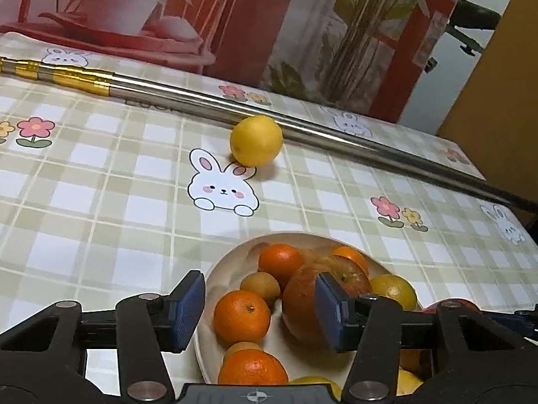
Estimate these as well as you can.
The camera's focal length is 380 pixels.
> How far away does the loose lemon at (256, 140) sit from the point where this was shot? (Unit: cm)
around 38.6 centimetres
> Before I pick it up, is the loose lemon at (256, 140) wider than 4 centimetres? True or false?
true
> Estimate the real-world distance between the long steel pole at (365, 147) and the loose lemon at (256, 140). (Unit: cm)
around 19.2 centimetres
> From the camera, how far is the beige plate at (222, 270)? (Unit: cm)
around 26.3 centimetres
